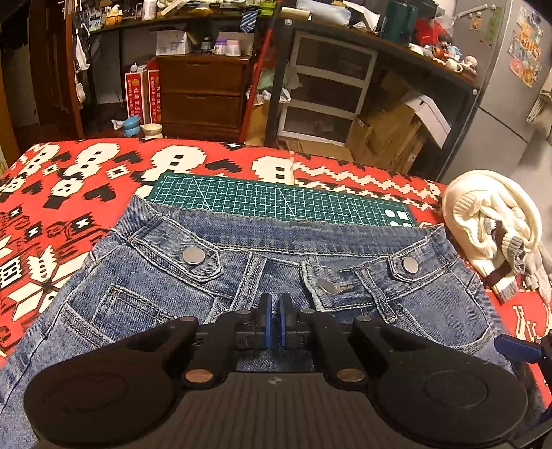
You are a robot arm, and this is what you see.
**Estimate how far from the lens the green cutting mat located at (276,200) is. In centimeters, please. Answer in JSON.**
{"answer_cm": 26.1}

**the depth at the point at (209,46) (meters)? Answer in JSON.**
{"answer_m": 1.024}

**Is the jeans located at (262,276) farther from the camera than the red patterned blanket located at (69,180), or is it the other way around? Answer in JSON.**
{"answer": "red patterned blanket"}

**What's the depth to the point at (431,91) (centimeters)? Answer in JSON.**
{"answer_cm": 99.4}

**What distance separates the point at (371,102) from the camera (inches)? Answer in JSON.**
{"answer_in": 49.0}

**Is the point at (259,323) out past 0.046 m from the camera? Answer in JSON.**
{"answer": true}

